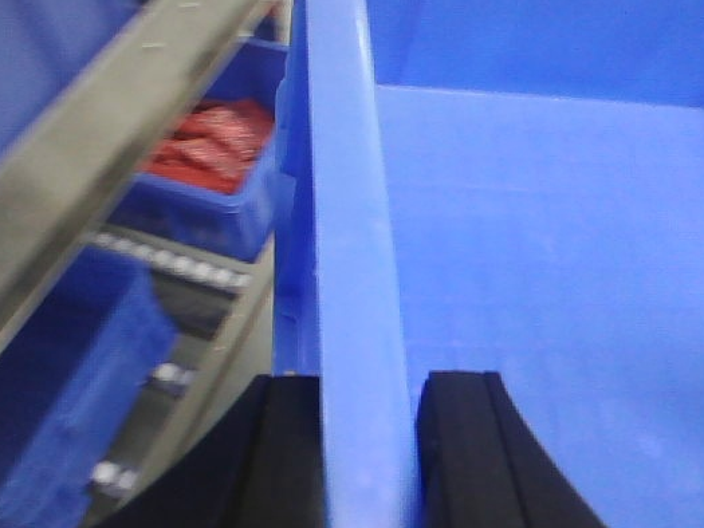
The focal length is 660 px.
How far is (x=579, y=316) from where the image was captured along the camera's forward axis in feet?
1.030

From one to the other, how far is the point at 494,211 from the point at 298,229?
10.3 centimetres

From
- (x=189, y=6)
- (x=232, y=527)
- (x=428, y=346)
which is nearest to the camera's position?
(x=232, y=527)

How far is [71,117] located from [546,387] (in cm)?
33.4

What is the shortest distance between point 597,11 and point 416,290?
0.558 feet

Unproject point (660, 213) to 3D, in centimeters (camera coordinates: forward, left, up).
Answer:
(35.1, -16.4, 2.7)

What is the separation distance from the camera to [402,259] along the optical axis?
34.1 cm

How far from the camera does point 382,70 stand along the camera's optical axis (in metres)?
0.391

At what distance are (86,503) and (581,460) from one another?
750 millimetres

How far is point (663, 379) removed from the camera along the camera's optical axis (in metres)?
0.303

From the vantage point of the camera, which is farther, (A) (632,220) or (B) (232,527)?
(A) (632,220)

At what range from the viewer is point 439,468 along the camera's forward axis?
8.9 cm

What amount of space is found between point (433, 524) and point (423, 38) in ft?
1.020

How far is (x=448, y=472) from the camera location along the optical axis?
0.283ft

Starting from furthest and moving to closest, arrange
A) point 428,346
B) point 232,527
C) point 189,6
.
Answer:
1. point 189,6
2. point 428,346
3. point 232,527

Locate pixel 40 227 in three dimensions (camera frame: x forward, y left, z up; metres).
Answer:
(0.394, 0.183, 0.022)

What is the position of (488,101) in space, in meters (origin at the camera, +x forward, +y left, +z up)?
(0.366, -0.077, 0.092)

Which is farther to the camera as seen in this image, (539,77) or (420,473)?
(539,77)

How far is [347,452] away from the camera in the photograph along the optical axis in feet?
0.318

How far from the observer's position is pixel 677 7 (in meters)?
0.340

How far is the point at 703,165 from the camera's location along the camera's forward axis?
36.4 cm

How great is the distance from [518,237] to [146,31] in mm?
317
